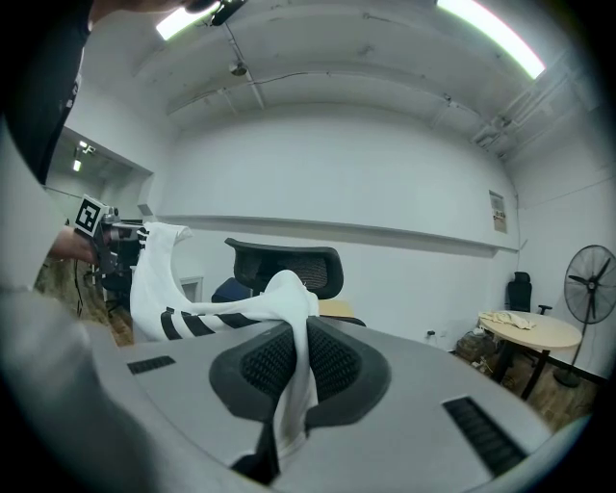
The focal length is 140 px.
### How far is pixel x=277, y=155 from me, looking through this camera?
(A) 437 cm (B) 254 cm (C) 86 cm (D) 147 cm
(D)

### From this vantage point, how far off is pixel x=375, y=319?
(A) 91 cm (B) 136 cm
(B)

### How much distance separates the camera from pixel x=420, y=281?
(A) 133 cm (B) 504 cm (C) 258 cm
(A)

